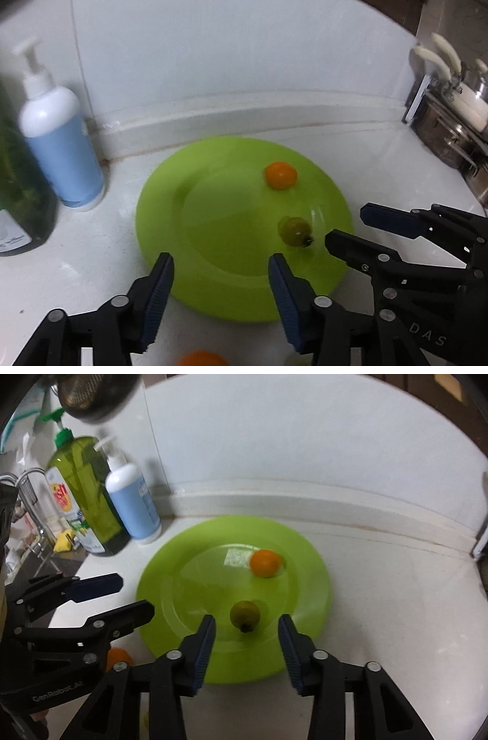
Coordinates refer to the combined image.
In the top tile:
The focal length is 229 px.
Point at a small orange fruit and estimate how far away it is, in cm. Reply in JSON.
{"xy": [280, 175], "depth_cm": 23.5}
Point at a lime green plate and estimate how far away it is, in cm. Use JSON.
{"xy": [209, 223], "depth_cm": 22.3}
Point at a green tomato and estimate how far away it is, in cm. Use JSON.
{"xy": [294, 231], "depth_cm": 19.5}
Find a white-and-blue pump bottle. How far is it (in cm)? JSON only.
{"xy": [61, 141], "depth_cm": 15.4}
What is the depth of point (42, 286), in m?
0.165
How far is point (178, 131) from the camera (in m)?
0.292
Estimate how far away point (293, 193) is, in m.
0.253
